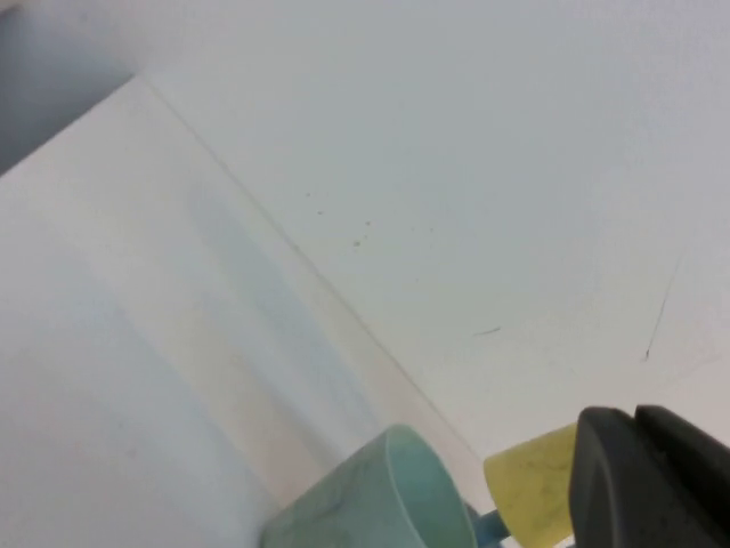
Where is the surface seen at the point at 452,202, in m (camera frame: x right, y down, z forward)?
(0.065, -0.057, 0.488)

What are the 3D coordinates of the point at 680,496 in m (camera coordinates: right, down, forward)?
(0.038, 0.025, 0.083)

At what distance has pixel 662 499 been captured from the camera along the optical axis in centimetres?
8.2

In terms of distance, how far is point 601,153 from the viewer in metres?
0.458

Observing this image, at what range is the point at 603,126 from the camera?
0.450 meters

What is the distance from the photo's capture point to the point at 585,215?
47.9 cm

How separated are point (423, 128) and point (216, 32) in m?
0.150

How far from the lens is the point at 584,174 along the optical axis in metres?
0.466

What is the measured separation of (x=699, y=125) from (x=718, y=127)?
0.012 metres

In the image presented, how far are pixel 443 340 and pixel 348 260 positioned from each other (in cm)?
9.8

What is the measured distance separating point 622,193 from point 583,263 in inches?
2.21

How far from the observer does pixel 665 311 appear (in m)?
0.504

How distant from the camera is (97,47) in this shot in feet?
1.502

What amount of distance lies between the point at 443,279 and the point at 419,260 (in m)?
0.023

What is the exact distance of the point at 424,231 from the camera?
0.502 metres

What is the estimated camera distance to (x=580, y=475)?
4.36 inches

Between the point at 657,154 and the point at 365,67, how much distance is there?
0.200m

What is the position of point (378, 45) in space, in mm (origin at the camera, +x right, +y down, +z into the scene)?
(11, -155, 451)
